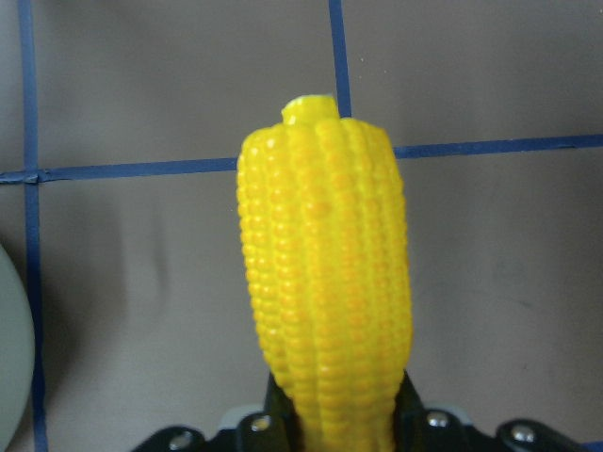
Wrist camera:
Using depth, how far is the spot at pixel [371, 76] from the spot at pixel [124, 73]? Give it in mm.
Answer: 190 millimeters or so.
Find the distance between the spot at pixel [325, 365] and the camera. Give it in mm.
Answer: Close to 119 millimeters.
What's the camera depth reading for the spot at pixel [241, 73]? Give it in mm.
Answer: Roughly 337 millimeters.
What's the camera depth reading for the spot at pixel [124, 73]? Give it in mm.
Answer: Close to 335 millimeters.
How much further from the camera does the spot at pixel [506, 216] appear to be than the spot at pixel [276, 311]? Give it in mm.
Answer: Around 213 millimeters, I think.
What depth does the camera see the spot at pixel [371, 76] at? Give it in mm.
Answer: The spot at pixel [371, 76] sits about 338 millimeters away.
